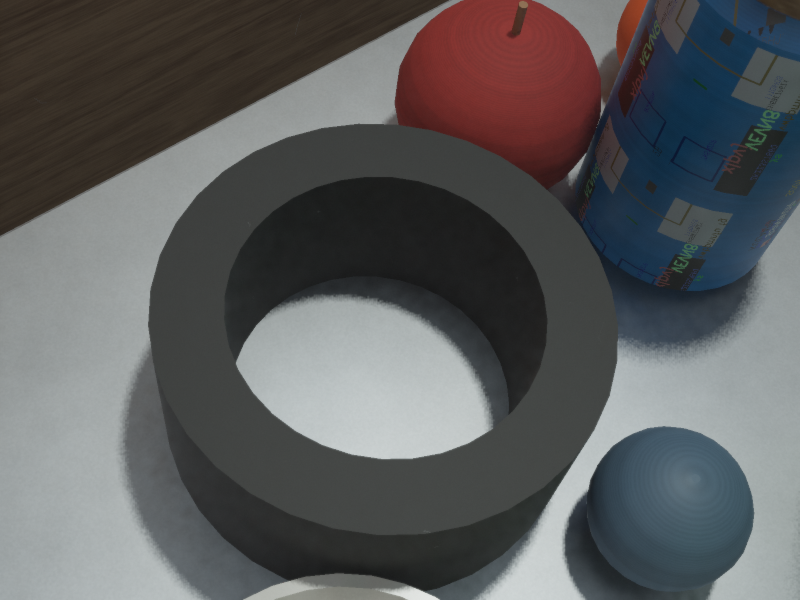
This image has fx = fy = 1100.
Between the ball at pixel x=670, y=509 and the spot at x=165, y=151, how far is it? Tell me briefly.
Approximately 18.2 cm.
From this vantage point, how far off is the ball at pixel x=670, y=509? Tell me briefly.
Looks like 25.0 cm.
Which is nearest the camera out of the spot at x=606, y=212 and the spot at x=297, y=498? Answer in a sentence.
It's the spot at x=297, y=498.
Find the distance between the spot at x=737, y=21 and the camera. Tell me briefly.
Close to 23.8 cm.
How far is the spot at x=403, y=71 away from the spot at x=413, y=537? Tell me briefly.
Looks like 13.9 cm.
farther from camera: the spot at x=165, y=151 or the spot at x=413, y=537? Tell me briefly.
The spot at x=165, y=151.
